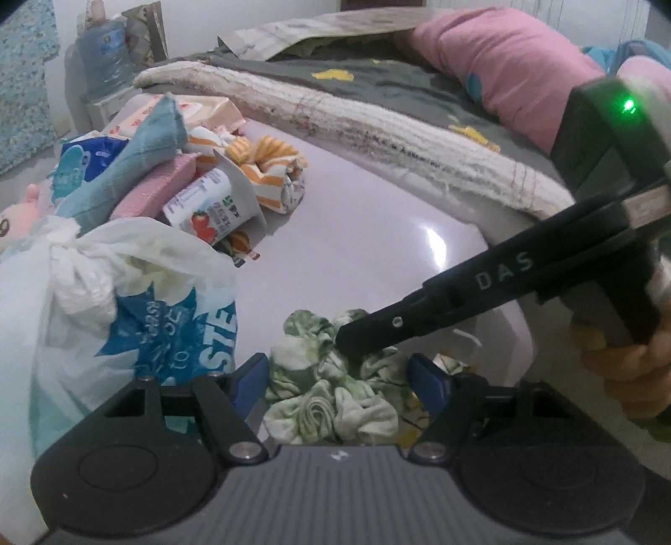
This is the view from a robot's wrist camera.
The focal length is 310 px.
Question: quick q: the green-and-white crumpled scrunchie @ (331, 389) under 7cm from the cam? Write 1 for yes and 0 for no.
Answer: 0

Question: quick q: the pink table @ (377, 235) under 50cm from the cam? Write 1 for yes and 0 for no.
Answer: 1

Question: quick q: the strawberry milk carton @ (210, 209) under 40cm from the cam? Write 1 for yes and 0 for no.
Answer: 1

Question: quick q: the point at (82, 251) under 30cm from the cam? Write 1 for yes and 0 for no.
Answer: 1

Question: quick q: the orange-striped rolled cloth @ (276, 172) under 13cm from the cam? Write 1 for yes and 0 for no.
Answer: 0

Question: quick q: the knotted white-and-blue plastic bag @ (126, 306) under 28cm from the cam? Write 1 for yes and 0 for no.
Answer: 1

